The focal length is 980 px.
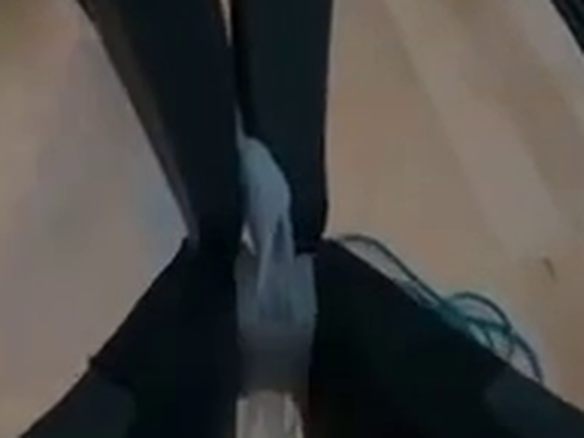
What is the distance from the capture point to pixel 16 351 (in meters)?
0.41

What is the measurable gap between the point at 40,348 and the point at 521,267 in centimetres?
24.2

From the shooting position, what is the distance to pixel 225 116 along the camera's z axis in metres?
0.09

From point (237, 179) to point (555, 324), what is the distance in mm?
427

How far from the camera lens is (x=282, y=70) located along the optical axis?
95 mm

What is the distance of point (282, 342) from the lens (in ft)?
0.31

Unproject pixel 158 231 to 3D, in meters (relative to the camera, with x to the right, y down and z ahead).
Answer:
(-0.063, 0.005, 0.459)

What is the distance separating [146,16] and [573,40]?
564 millimetres

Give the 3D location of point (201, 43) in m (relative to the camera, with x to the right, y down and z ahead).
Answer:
(-0.009, -0.017, 0.095)

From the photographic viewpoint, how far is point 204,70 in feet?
0.31

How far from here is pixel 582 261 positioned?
0.52 metres

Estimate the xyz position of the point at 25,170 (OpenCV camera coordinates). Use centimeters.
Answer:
(-12.7, -2.3, 45.5)

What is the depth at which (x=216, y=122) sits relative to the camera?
0.09 metres

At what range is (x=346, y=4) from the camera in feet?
1.90

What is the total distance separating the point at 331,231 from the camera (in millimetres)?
488

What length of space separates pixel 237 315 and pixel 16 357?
13.26 inches

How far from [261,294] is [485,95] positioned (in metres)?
0.50

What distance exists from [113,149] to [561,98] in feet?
0.89
